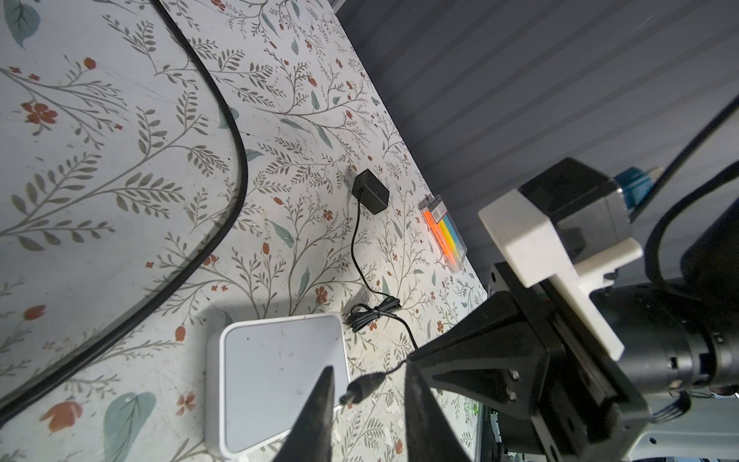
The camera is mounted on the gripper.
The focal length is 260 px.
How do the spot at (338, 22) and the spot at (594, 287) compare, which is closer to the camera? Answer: The spot at (594, 287).
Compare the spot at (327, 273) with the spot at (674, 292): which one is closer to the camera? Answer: The spot at (674, 292).
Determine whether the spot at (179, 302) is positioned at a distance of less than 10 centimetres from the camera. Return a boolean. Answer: False
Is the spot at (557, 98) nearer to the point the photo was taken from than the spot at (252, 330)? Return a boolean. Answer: False
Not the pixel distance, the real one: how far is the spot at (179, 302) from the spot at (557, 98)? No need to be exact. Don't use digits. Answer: Sixty-two centimetres.
